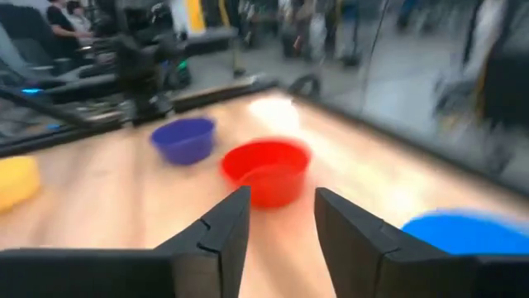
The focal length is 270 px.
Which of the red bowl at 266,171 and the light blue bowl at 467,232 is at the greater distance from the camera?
The red bowl
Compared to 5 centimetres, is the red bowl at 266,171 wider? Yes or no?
Yes
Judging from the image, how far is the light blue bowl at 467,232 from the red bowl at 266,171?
~0.246 metres
